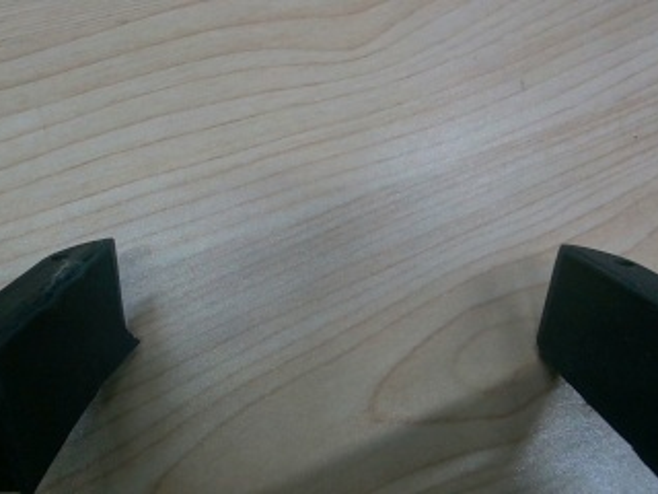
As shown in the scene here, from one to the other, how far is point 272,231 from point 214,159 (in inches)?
1.03

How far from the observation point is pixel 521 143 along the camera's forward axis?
125mm

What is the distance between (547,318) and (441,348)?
0.85 inches

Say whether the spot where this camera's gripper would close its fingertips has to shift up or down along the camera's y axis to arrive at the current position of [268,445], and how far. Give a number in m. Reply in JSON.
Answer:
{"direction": "down", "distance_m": 0.032}

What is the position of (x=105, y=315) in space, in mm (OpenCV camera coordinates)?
(-40, 12, 76)

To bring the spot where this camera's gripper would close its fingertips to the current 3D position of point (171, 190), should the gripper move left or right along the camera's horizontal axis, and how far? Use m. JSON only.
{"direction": "left", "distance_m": 0.039}

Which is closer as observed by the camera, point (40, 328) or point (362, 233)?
point (40, 328)

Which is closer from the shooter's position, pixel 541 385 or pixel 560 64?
pixel 541 385

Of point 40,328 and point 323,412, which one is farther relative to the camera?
point 323,412

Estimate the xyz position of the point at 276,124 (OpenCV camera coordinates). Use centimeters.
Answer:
(-1.5, -3.3, 12.1)

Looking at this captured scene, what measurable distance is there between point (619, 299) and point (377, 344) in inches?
1.75

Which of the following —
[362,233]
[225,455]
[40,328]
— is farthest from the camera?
[362,233]

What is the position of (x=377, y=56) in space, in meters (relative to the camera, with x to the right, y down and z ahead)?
(0.014, -0.057, 0.135)

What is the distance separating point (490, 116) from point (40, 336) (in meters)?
0.120

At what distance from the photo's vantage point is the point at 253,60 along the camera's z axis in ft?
0.429

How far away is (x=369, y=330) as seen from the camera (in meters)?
0.099

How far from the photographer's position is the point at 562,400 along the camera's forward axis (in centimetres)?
9.6

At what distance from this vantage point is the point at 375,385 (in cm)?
9.4

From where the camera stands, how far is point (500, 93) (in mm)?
132

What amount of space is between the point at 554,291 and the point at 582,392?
1.8 centimetres

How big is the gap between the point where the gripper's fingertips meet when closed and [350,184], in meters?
0.024

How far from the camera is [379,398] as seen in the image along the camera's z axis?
0.304 ft

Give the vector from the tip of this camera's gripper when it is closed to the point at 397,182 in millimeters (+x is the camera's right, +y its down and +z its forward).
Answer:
(18, -24, 2)

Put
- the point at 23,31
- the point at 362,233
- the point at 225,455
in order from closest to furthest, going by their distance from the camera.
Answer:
the point at 225,455 < the point at 362,233 < the point at 23,31

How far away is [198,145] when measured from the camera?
0.382ft

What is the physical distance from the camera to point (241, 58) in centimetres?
13.1

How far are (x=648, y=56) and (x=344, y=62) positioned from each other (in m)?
0.092
